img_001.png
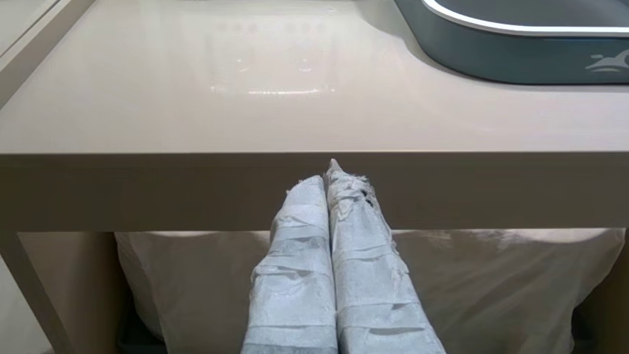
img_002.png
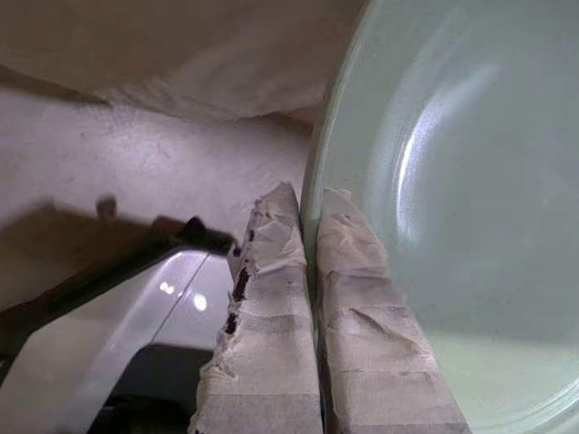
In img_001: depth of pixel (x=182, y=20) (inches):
25.7
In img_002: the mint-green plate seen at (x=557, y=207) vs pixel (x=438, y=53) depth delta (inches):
1.3
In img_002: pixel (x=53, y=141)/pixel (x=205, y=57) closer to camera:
pixel (x=205, y=57)
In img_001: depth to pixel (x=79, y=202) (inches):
17.2
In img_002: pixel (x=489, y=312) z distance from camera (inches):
7.5
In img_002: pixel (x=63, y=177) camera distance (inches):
24.9
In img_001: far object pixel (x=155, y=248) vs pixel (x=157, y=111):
pixel (x=155, y=248)
